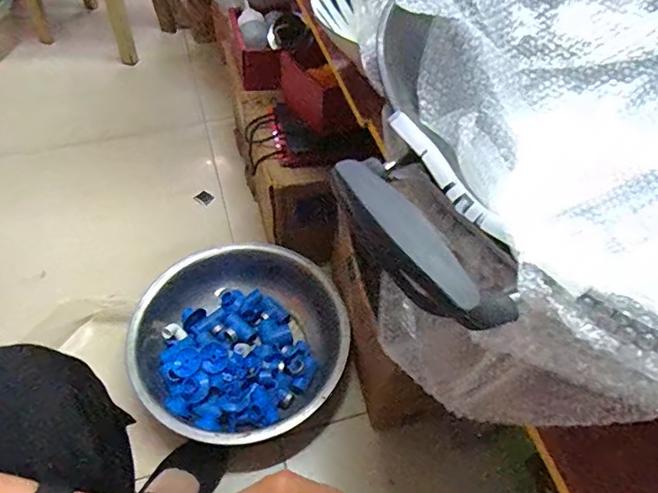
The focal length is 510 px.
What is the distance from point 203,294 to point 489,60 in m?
0.676

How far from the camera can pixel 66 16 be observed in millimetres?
1582

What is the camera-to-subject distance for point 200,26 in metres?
1.505

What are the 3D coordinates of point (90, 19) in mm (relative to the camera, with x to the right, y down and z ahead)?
(-770, -734, 1637)

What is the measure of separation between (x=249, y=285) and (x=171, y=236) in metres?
0.521

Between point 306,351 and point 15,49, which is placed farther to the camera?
point 15,49

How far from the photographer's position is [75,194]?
1312 mm

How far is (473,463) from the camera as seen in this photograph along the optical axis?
2.463ft

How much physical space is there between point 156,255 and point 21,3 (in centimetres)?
81.0

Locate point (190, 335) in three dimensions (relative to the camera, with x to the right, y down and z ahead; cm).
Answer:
(-24.0, 15.5, 88.1)

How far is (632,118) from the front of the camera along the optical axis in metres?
0.431

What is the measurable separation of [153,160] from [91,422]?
0.921 metres

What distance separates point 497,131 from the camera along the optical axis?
391 millimetres

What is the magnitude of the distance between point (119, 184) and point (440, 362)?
1191mm

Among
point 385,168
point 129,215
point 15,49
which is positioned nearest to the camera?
point 385,168

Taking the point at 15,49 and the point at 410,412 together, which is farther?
the point at 15,49

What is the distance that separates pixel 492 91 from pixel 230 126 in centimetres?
104.2

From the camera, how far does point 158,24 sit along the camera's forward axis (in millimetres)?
1487

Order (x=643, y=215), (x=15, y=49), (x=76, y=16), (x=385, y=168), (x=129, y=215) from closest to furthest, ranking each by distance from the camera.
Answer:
(x=385, y=168) → (x=643, y=215) → (x=129, y=215) → (x=15, y=49) → (x=76, y=16)

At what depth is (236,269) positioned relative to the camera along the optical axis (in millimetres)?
942

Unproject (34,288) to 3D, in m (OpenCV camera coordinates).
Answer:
(-0.612, 0.088, 1.055)

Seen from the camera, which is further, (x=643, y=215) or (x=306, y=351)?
(x=306, y=351)

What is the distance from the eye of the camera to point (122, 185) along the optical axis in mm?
1316
